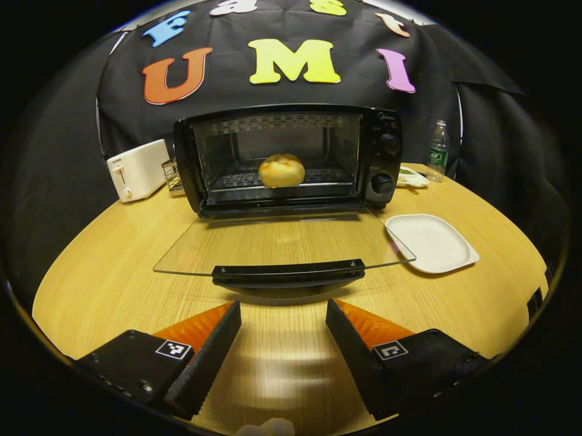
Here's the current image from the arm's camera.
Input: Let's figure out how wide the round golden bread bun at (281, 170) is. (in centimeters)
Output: About 6.5 cm, judging by the image.
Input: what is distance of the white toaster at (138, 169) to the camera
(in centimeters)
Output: Somewhere near 35.1 cm.
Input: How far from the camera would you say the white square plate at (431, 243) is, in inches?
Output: Its depth is about 8.8 in.
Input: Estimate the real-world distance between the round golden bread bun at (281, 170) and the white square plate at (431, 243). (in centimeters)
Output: I get 24.7 cm.
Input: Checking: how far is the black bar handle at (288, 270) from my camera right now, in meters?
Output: The camera is 0.155 m from the black bar handle at (288, 270).
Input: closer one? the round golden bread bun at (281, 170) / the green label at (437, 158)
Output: That's the round golden bread bun.
